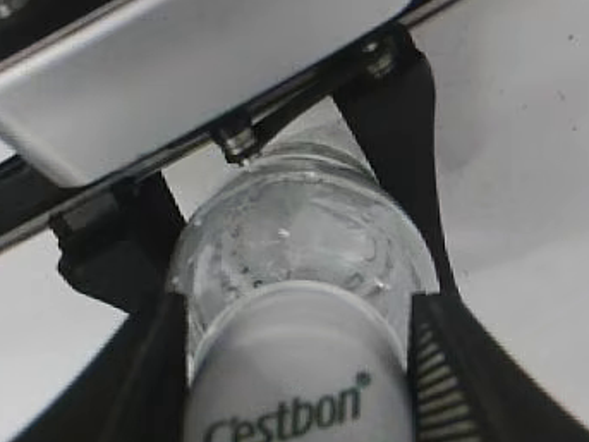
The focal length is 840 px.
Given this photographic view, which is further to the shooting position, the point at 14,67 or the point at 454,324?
the point at 14,67

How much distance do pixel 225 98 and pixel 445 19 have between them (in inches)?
6.18

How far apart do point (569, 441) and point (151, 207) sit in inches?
6.66

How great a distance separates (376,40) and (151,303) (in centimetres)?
11.8

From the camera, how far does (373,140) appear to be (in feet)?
0.70

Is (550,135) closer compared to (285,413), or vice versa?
(285,413)

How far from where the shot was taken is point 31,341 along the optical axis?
0.32 metres

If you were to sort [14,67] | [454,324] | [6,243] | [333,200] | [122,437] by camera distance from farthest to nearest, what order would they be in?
1. [6,243]
2. [333,200]
3. [14,67]
4. [454,324]
5. [122,437]

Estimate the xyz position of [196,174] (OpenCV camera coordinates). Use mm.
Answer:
(-34, -16, 292)

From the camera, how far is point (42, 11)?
0.436 ft

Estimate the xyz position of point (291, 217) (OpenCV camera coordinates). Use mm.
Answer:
(-1, -1, 178)

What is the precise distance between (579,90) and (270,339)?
19.8cm

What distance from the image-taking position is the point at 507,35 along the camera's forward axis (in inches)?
10.92

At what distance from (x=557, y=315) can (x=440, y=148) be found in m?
0.07

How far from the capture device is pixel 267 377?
0.385 feet

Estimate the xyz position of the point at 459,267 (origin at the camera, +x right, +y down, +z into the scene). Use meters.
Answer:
(0.058, 0.016, 0.295)

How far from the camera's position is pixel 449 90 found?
11.15 inches

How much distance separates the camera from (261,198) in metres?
0.18

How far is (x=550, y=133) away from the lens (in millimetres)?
282

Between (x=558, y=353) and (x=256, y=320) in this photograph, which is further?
(x=558, y=353)

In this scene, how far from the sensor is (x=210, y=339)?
0.396 feet

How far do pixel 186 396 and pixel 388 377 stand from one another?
0.092 feet

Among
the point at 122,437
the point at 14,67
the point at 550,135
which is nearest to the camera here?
the point at 122,437
